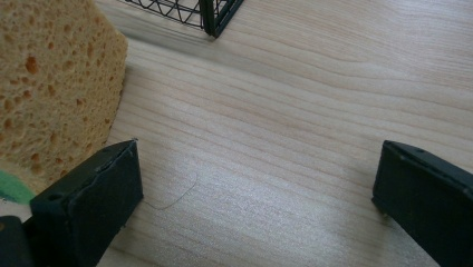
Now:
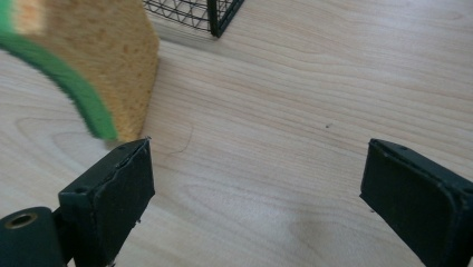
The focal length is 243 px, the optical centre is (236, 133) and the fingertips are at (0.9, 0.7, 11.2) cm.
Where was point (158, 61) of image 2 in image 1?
[128, 72]
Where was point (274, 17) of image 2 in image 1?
[296, 8]
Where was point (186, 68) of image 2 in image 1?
[168, 83]
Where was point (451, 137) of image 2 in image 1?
out of view
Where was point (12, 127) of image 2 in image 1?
out of view
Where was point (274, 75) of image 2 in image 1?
[295, 94]
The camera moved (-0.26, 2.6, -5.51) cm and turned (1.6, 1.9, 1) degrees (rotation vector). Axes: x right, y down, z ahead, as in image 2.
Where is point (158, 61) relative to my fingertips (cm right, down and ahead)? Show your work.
Match in image 1: (128, 72)
Lens distortion: small
Corrected for the turn = (128, 72) rotated by (-1.6, -1.9, -1) degrees = (118, 80)
Disparity in x = 118 - 158 = -40 px
Pixels from centre = 118 - 236 = -118 px
Depth = (focal length * move right - pixels from centre * move ahead) / disparity = (243 * (-0.26) - (-118) * (-5.51)) / (-40) = (-63.18 - 650.18) / (-40) = -713.36 / (-40) = 17.8 cm
Right of the camera = (x - centre x) * depth / focal length = (158 - 236) * 17.8 / 243 = -5.7 cm
Down from the camera = (y - centre y) * depth / focal length = (61 - 133) * 17.8 / 243 = -5.3 cm
Offset = (right, down, depth) - fingertips = (-5.7, -5.3, 17.8) - (0.9, 0.7, 11.2) = (-6.6, -6.0, 6.6) cm
Would closing now pinch that exact spot? no
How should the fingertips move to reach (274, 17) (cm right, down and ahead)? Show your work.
Match in image 1: (296, 8)
Lens distortion: small, but the shift is too small to rely on once the turn is undone
Estimated depth ~ 20.5 cm
Right of the camera = (x - centre x) * depth / focal length = (274 - 236) * 20.5 / 243 = 3.2 cm
Down from the camera = (y - centre y) * depth / focal length = (17 - 133) * 20.5 / 243 = -9.8 cm
Offset = (right, down, depth) - fingertips = (3.2, -9.8, 20.5) - (0.9, 0.7, 11.2) = (2.3, -10.5, 9.3) cm
Would closing now pinch that exact spot? no
